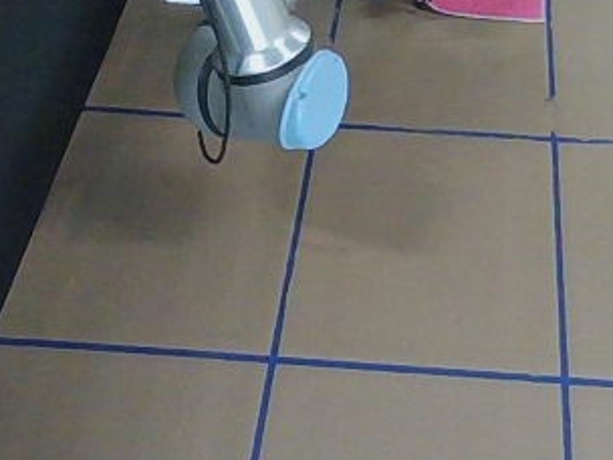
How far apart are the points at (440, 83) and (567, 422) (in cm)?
60.1
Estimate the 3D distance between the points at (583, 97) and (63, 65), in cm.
96.8
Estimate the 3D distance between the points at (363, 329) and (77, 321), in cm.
40.7
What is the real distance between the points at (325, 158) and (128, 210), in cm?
31.7
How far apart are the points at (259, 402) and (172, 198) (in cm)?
35.9
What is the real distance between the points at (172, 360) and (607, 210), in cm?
68.0
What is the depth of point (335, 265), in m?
1.10
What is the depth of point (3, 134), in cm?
120.1
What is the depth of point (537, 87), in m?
1.30
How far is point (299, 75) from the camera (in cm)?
81.3
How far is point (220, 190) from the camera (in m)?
1.18
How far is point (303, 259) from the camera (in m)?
1.11
